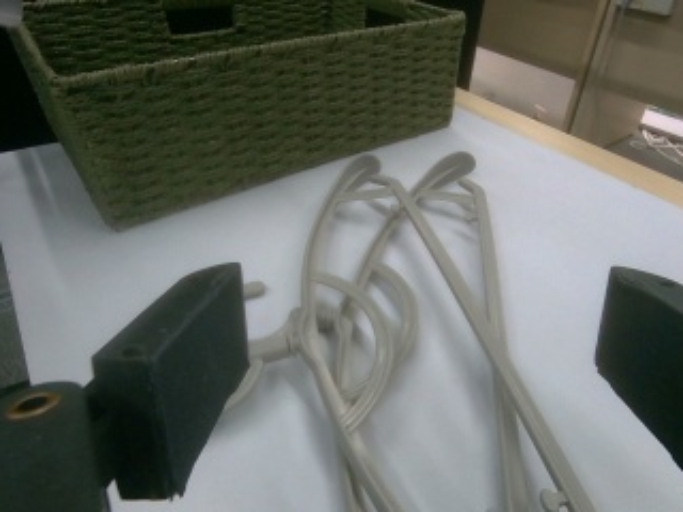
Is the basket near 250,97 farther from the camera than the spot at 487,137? no
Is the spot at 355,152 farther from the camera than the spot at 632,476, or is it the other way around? The farther one is the spot at 355,152.
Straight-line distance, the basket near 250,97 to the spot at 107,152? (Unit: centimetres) Close to 11.5 centimeters.
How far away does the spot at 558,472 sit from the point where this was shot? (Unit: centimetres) Approximately 20.9 centimeters.
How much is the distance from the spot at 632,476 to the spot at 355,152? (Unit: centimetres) Roughly 36.1 centimeters in a straight line.
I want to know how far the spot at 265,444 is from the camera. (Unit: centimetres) Roughly 23.6 centimeters.
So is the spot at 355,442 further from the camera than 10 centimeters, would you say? yes
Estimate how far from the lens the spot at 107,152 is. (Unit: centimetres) The depth is 34.8 centimeters.
